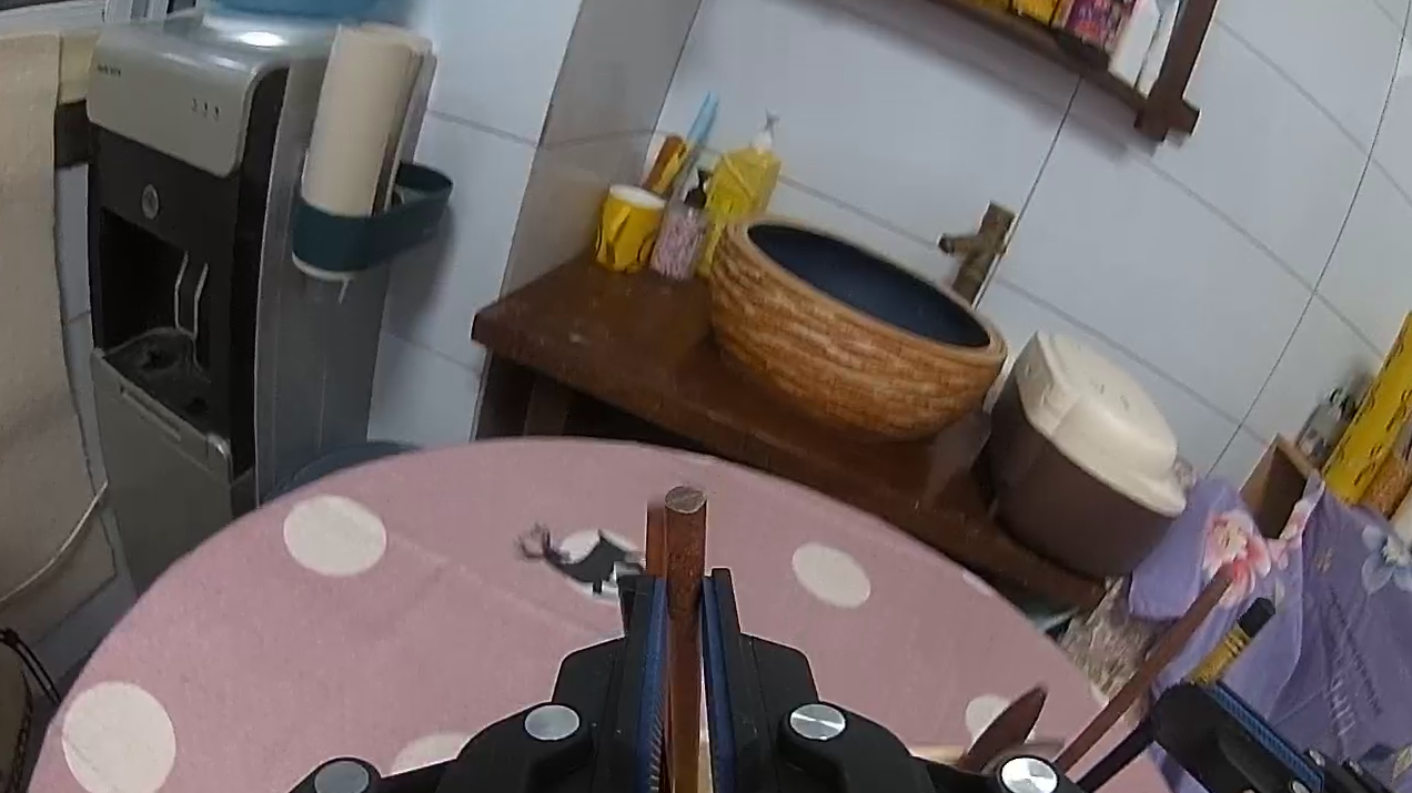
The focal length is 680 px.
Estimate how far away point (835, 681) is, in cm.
44.1
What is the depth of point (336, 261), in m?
0.570
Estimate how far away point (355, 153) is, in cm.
51.5
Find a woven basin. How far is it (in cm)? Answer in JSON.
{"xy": [870, 347], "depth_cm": 66.0}
